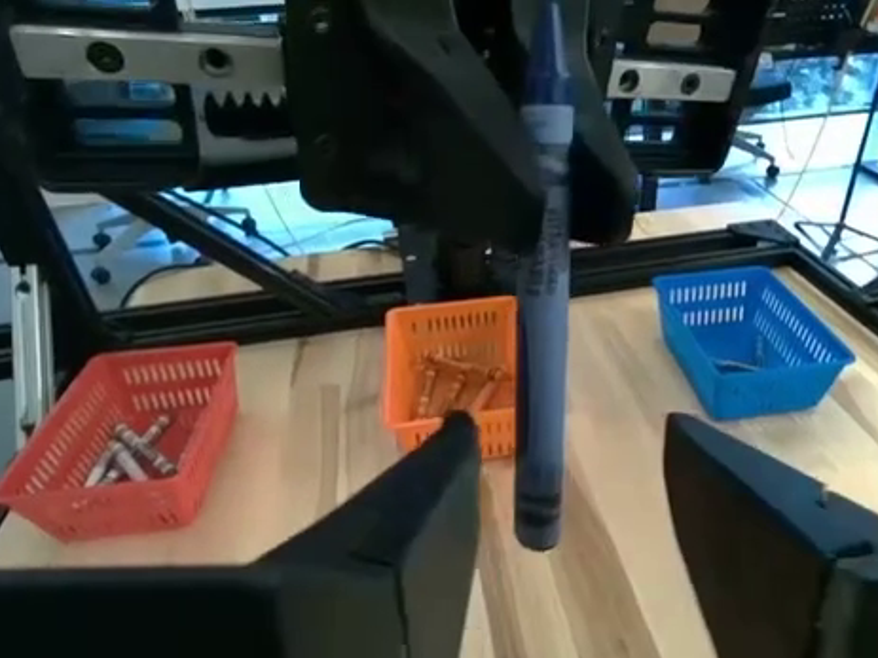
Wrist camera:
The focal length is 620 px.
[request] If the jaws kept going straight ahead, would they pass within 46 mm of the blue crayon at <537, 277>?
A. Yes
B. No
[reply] A
